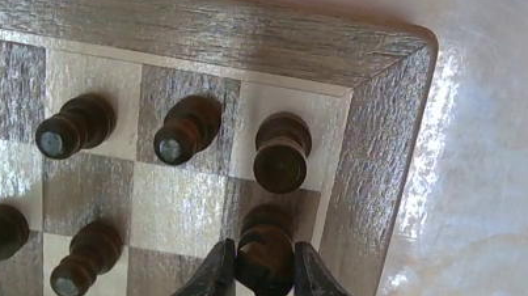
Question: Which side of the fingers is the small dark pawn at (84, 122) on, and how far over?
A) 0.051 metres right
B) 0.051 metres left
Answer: B

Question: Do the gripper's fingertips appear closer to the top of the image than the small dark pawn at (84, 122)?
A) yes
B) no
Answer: B

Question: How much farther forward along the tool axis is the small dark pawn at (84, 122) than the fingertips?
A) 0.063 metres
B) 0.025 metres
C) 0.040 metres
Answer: B

